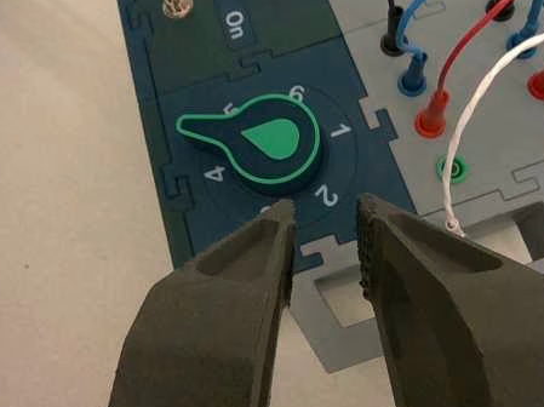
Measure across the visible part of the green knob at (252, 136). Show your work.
Physical size ≈ 3.8 cm
Endpoints: (232, 165), (284, 95)
Size in pixels = sqrt((284 - 232)^2 + (165 - 95)^2) = 87 px
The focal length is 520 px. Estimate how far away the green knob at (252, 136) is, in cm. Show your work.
Distance = focal length * physical size / size in pixels = 520 * 3.8 / 87 = 22.7 cm
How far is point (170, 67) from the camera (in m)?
0.26
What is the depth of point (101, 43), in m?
0.38
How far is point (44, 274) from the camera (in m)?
0.32
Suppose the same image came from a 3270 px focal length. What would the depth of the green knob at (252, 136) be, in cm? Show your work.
Distance = focal length * physical size / size in pixels = 3270 * 3.8 / 87 = 142.8 cm
